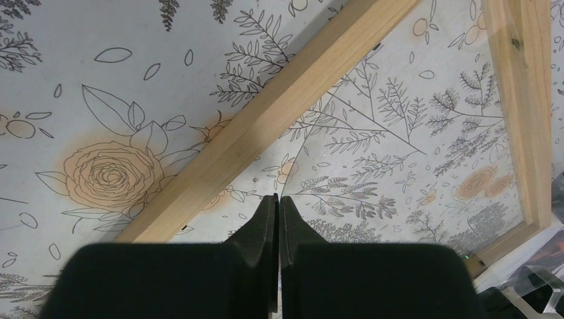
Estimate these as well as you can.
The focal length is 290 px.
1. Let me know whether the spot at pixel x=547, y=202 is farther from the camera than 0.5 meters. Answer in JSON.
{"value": false}
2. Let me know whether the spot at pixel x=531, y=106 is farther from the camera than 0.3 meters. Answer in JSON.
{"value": false}
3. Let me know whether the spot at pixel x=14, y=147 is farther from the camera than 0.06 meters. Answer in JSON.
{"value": true}
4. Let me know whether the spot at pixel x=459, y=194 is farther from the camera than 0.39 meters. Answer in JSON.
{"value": false}
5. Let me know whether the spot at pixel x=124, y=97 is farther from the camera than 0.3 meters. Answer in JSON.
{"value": false}
